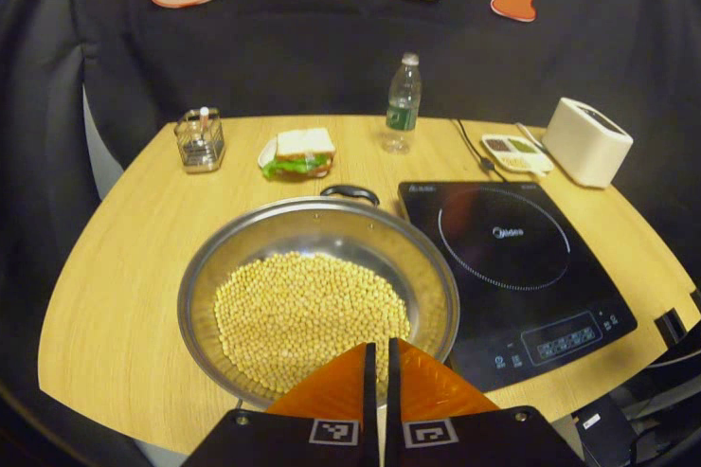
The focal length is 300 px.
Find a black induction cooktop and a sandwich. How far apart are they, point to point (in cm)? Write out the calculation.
Black induction cooktop: at (545, 308), depth ≈ 24.0 cm
Sandwich: at (304, 153), depth ≈ 42.8 cm
Difference in the image plane ≈ 32.7 cm
Depth difference = 42.8 − 24.0 = 18.8 cm
Total distance = √(difference in the image plane² + depth difference²) = √(32.7² + 18.8²) = 37.7 cm
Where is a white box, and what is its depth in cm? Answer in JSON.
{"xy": [586, 142], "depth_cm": 43.2}
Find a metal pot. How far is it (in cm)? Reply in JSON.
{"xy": [347, 229], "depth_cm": 30.4}
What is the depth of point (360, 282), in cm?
28.7
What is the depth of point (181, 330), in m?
0.182
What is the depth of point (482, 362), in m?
0.199
